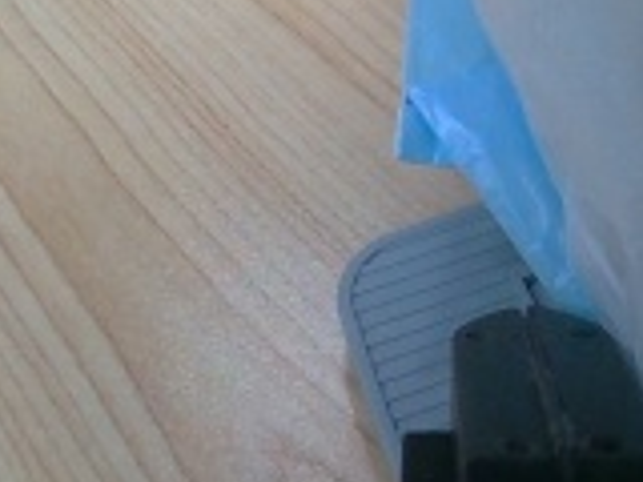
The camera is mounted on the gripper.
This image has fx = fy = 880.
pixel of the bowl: Not visible
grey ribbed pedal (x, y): (403, 311)
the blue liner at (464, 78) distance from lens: 9.8cm
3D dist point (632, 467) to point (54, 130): 13.3cm
